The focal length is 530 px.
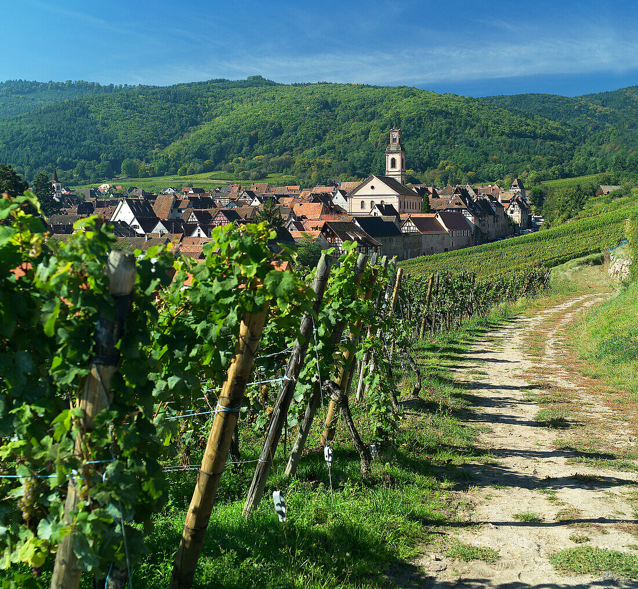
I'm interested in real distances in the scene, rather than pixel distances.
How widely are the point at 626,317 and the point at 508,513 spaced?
464 inches

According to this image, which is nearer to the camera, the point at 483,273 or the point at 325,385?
the point at 325,385

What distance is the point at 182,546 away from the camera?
323 cm

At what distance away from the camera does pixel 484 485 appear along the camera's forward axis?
5.68 metres

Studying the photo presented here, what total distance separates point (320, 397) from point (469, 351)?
9973mm

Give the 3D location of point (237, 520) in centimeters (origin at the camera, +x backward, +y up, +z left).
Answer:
(-418, -179, 65)

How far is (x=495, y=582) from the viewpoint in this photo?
152 inches

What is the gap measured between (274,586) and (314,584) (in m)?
0.27

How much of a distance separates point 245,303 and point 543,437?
5980 mm

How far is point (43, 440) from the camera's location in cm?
248

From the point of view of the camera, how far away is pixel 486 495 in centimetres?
545

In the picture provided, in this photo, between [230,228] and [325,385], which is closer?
[230,228]

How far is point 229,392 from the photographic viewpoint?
3287 millimetres

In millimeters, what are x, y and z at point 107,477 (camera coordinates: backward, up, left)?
(-2396, -831, 960)

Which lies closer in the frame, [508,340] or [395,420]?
[395,420]

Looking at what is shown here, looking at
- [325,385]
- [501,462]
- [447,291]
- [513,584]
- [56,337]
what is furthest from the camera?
[447,291]

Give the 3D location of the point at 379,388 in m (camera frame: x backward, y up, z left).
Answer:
(-6.28, -1.12, -0.71)

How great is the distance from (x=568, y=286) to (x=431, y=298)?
23.3 metres

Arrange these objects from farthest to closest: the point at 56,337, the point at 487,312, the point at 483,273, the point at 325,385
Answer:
the point at 483,273 → the point at 487,312 → the point at 325,385 → the point at 56,337

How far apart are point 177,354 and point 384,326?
153 inches

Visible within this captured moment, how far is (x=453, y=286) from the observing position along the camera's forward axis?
19625 millimetres

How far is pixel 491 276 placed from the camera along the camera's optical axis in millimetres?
37031

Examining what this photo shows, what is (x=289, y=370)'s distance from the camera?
15.4ft
